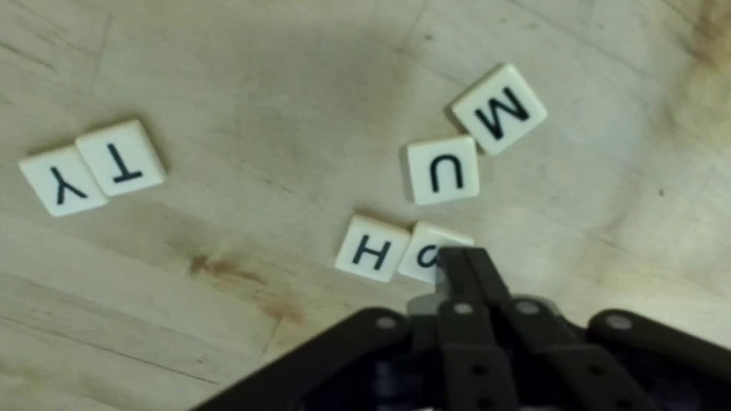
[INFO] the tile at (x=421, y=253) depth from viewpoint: 0.172 m
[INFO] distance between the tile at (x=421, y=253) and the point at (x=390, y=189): 0.024 m
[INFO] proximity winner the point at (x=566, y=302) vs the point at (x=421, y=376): The point at (x=421, y=376)
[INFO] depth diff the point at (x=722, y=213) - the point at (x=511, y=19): 0.026 m
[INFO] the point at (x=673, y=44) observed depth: 0.142 m
